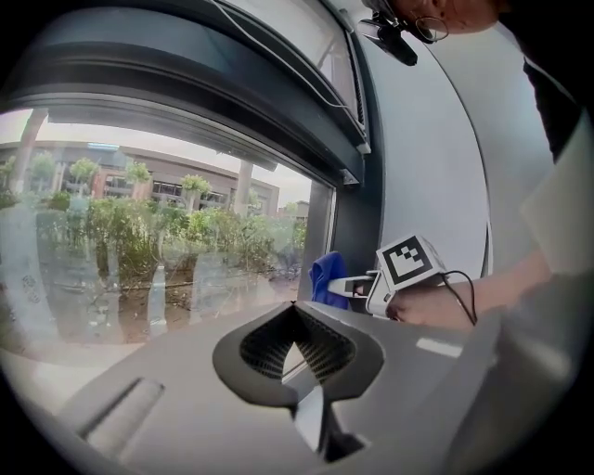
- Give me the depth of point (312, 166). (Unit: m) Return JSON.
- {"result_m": 0.258}
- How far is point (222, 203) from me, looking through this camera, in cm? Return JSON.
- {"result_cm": 21.9}
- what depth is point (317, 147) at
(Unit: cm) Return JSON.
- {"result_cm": 19.3}
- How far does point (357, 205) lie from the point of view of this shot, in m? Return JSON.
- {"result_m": 0.329}
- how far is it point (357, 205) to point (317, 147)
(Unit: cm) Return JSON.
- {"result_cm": 19.2}
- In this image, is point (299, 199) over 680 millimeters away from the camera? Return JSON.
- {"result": false}
